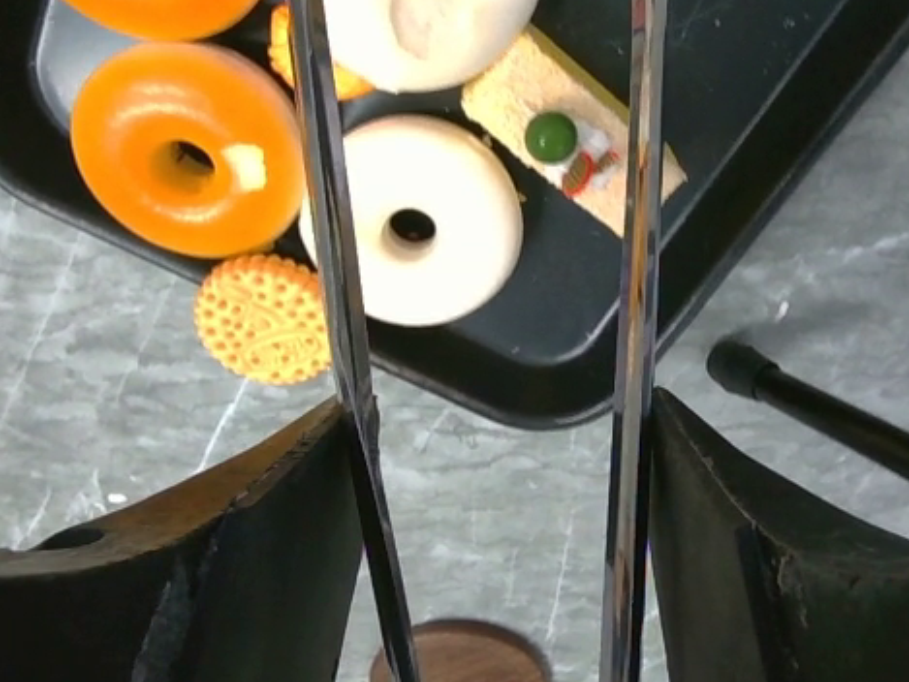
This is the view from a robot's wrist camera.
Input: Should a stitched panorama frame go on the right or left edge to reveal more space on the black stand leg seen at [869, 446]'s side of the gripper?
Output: right
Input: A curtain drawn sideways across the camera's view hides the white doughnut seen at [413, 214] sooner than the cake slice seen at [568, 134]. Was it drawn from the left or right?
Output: left
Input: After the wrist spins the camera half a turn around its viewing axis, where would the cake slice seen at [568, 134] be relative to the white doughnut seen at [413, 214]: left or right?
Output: left
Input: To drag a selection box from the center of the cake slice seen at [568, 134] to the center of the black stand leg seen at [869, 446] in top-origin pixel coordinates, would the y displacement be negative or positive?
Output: positive
